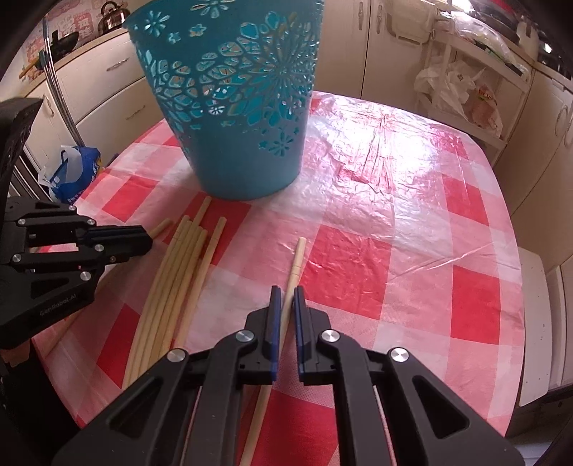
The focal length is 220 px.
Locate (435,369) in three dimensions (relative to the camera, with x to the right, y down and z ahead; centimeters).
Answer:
(9.1, 8.0, 9.6)

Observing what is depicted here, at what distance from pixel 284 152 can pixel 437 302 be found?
0.494 feet

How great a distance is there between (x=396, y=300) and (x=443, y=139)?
253mm

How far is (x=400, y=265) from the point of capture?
5.43 inches

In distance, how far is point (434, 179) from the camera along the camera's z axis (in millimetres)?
184

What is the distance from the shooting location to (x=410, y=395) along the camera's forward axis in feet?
0.147

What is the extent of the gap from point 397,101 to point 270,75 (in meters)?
0.967

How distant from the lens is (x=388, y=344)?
11.0 centimetres

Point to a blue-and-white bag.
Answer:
(73, 169)

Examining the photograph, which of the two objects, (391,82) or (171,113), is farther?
(391,82)

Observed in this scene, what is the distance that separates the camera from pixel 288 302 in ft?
0.417

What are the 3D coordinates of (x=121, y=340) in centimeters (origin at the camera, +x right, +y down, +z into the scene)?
(-11.7, 7.0, 10.9)

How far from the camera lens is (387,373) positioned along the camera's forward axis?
6.0cm

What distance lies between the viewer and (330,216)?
0.533 feet

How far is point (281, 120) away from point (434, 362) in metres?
0.180

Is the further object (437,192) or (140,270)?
(437,192)

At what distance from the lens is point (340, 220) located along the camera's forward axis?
160 millimetres

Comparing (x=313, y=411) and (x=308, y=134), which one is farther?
(x=308, y=134)
